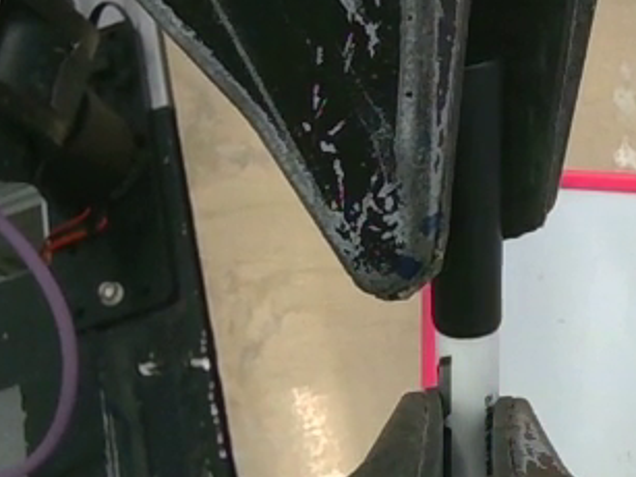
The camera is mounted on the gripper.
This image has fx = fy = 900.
**Estimate the distance from the camera to the marker seen at x=465, y=374.**
It's 13.5cm away.

**Does pixel x=295, y=405 appear closer to the camera than pixel x=581, y=216 in this picture?**
no

**What distance separates pixel x=458, y=198 from the camera?**
Close to 12.4cm.

**In this picture, how far from the camera is pixel x=59, y=9?**
Roughly 46.2cm.

